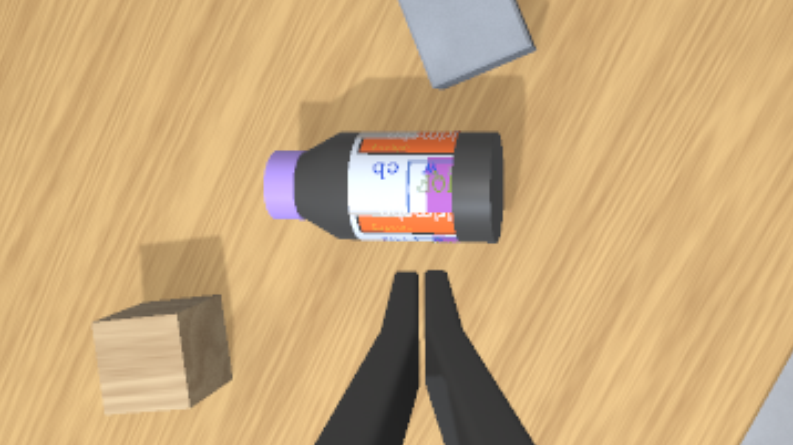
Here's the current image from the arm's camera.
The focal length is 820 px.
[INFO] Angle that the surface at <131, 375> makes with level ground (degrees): 0
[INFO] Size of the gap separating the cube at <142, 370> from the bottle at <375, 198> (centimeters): 5.5
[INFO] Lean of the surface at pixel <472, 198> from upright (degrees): 83
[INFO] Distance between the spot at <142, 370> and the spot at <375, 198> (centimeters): 13.1
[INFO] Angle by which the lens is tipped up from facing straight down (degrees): 16
